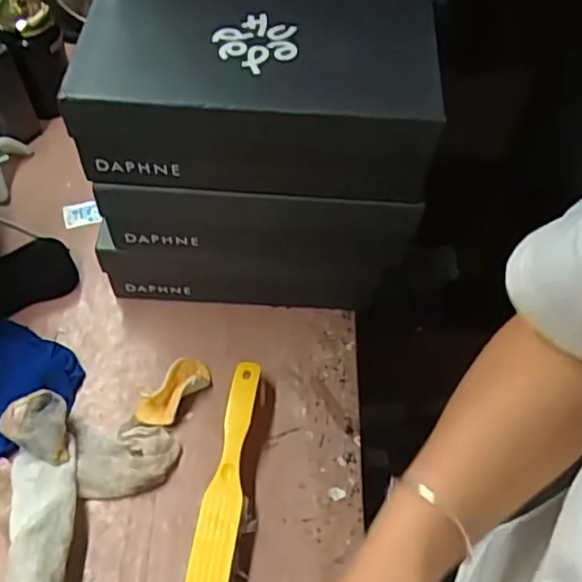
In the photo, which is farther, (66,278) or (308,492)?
(66,278)

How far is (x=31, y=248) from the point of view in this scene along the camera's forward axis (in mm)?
706

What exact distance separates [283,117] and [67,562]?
0.418 m

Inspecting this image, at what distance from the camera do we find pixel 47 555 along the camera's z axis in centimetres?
51.9

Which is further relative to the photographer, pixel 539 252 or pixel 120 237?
pixel 120 237

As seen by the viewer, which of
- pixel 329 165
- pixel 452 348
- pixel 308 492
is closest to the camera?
pixel 329 165

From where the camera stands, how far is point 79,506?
22.95 inches

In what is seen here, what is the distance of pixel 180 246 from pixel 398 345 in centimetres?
54.1

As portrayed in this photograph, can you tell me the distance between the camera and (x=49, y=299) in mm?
705

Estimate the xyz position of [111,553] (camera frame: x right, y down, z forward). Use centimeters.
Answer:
(-16.4, 24.0, 56.5)

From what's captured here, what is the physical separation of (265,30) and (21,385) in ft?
1.326

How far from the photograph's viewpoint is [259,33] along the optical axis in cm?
54.6

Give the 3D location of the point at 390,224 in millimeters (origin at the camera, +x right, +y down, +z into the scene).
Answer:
(92, -62, 600)

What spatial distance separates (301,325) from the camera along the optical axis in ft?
2.388

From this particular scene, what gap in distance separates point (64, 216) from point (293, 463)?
0.416 metres

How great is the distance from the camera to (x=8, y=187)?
2.578ft

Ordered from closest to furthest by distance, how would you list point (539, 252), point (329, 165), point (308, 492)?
point (539, 252) → point (329, 165) → point (308, 492)

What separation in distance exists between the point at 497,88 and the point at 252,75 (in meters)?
0.746

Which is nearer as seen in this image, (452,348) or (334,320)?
(334,320)

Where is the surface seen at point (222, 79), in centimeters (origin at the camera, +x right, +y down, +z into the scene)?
(-5.6, -17.0, 51.5)

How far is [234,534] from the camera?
550mm

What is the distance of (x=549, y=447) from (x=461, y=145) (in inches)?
36.03

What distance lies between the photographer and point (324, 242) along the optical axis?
2.030 feet
